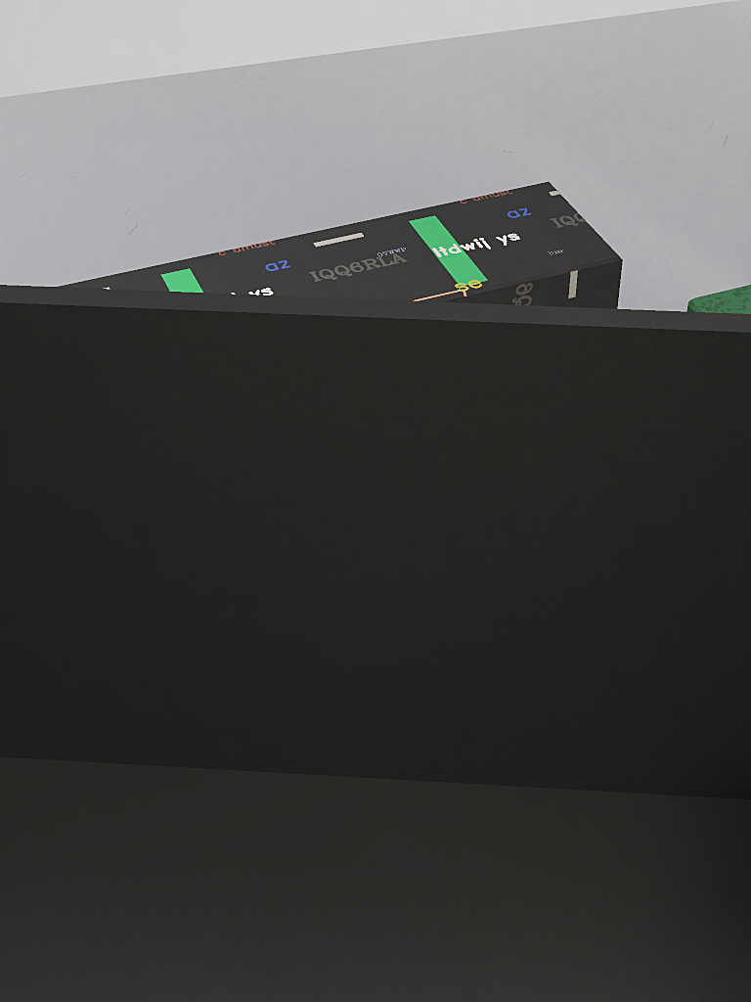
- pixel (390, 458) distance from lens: 0.293 metres
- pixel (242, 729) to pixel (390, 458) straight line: 0.080 metres
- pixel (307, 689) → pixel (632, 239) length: 0.237 metres
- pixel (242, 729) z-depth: 0.343 metres
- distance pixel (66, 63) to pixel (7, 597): 1.914 metres
